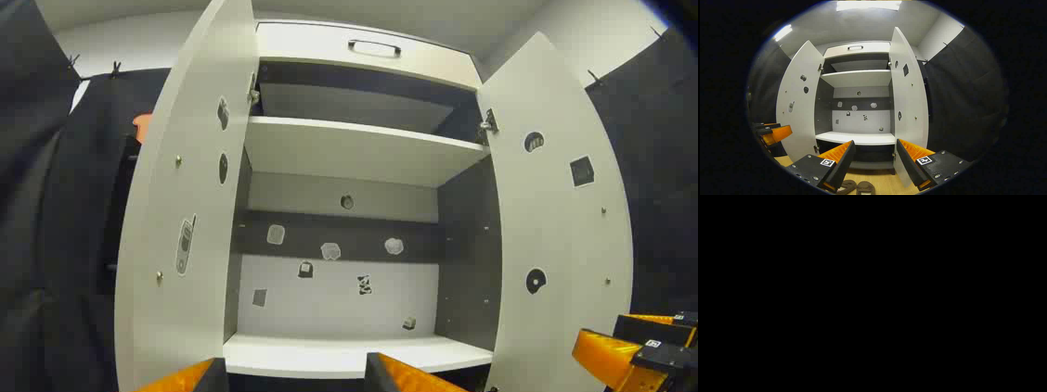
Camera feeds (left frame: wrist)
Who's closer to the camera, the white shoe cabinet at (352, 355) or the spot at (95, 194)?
the white shoe cabinet at (352, 355)

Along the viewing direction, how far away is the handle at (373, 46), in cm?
roughly 59.9 centimetres

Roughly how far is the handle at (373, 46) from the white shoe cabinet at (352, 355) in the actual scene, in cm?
roughly 72.4 centimetres

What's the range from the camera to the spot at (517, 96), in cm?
roughly 47.4 centimetres

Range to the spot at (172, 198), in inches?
roughly 7.4 inches

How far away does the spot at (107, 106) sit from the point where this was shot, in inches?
roughly 31.9 inches

